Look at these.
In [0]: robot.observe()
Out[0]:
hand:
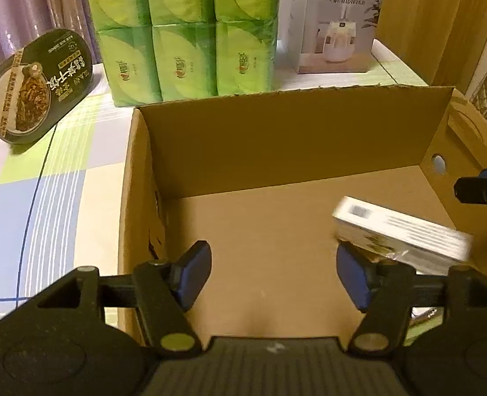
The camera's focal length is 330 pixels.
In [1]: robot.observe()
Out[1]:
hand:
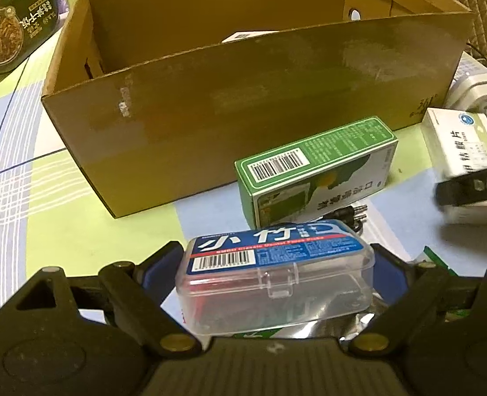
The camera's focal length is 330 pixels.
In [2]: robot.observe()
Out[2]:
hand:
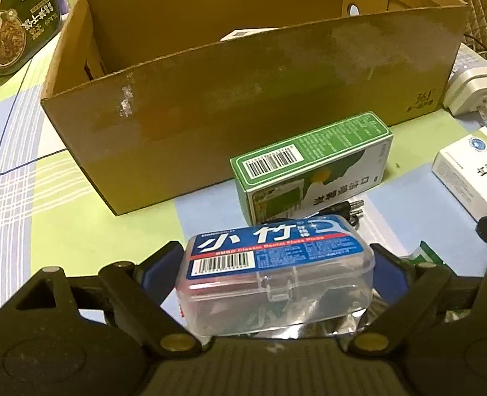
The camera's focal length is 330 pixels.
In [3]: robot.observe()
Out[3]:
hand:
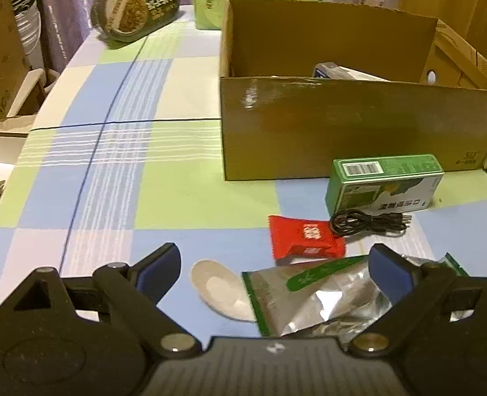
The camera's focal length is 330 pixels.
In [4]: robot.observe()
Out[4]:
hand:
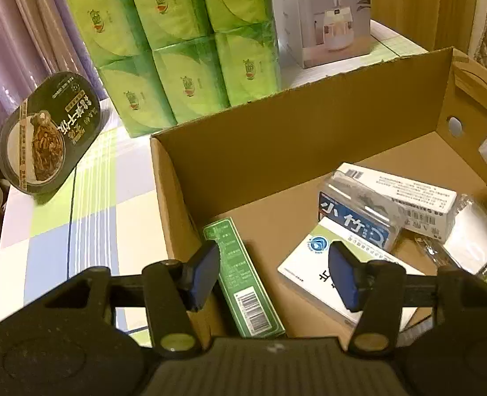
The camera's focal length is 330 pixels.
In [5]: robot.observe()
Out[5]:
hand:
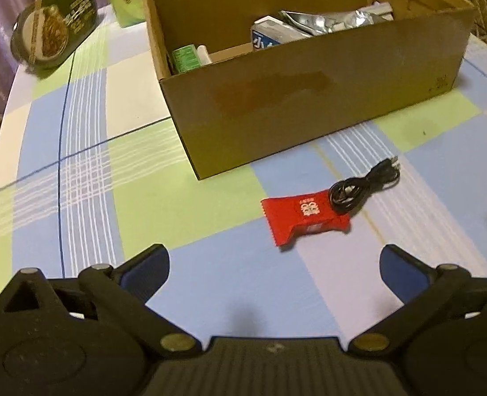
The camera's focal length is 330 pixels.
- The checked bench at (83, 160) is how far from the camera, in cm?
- ~36.1 centimeters
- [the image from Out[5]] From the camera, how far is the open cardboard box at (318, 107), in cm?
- ~29.3 centimeters
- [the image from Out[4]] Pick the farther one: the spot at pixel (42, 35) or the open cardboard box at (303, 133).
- The spot at pixel (42, 35)
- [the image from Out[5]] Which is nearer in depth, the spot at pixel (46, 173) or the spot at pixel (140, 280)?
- The spot at pixel (140, 280)
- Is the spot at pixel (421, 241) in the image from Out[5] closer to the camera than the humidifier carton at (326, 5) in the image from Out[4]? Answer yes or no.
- Yes
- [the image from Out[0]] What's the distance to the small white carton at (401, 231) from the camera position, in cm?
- ~25.5 centimeters
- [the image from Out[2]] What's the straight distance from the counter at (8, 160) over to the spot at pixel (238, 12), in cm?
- ~33.1 centimeters
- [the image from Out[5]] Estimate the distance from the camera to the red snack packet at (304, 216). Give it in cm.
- ~26.4 centimeters
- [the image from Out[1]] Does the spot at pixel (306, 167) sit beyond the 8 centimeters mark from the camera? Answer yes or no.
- Yes
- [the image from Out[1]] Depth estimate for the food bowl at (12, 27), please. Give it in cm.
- ~39.8 centimeters
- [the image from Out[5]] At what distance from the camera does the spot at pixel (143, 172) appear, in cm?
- ~34.0 centimeters
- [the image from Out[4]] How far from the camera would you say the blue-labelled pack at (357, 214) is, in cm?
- ~27.2 centimeters
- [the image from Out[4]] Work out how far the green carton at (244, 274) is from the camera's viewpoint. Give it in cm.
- ~25.3 centimeters
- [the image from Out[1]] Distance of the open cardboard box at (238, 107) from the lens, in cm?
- ~20.8 centimeters
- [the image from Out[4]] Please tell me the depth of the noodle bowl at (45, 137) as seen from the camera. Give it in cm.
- ~40.7 centimeters
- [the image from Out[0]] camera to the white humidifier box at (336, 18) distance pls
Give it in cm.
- ~44.7 centimeters
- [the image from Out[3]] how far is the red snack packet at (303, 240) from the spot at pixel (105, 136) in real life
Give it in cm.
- ~28.1 centimeters
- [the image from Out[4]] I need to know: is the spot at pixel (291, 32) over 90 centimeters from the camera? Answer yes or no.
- No
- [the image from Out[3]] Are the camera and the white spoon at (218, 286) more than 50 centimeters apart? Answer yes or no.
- No
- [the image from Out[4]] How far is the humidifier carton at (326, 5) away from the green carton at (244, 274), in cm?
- ~41.9 centimeters
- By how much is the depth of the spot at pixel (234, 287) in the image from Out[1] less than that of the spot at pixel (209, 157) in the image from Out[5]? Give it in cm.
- 18.6 centimeters
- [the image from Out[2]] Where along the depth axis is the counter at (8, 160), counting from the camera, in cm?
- ~31.8 centimeters
